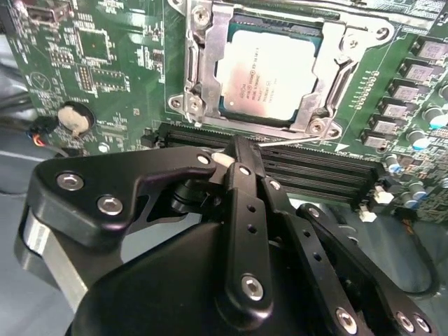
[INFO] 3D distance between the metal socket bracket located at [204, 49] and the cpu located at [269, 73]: 3.5 cm
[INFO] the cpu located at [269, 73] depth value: 13.8 cm
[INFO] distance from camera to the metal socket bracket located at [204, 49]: 13.6 cm
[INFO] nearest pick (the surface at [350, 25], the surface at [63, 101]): The surface at [350, 25]
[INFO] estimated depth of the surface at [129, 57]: 15.1 cm
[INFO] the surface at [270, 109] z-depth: 15.1 cm
